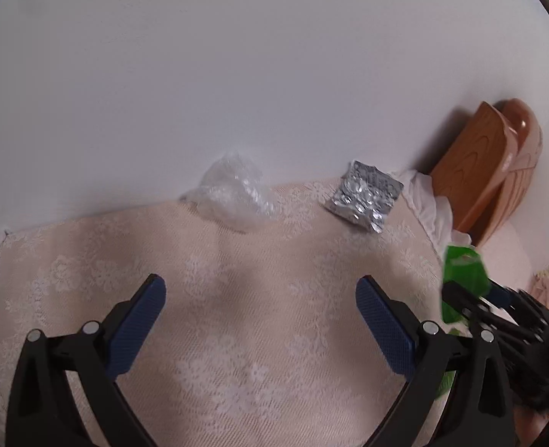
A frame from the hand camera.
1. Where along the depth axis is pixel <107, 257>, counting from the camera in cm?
16.9
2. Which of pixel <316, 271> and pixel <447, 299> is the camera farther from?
pixel <316, 271>
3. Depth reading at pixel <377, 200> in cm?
26.7
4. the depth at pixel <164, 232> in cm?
19.8
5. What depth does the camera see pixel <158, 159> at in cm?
18.2
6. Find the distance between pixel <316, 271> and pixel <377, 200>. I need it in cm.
12.4
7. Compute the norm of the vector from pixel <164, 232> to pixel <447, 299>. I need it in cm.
24.8
